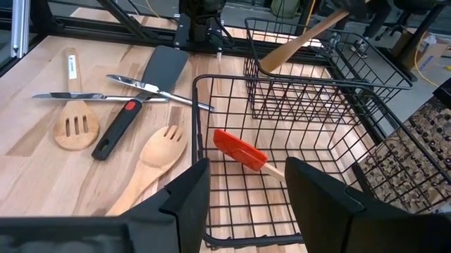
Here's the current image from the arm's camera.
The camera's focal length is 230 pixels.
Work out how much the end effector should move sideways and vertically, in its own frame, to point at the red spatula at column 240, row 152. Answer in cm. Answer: 0.4 cm to the right, then 9.4 cm down
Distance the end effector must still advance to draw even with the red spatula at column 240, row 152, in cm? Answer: 19.6 cm
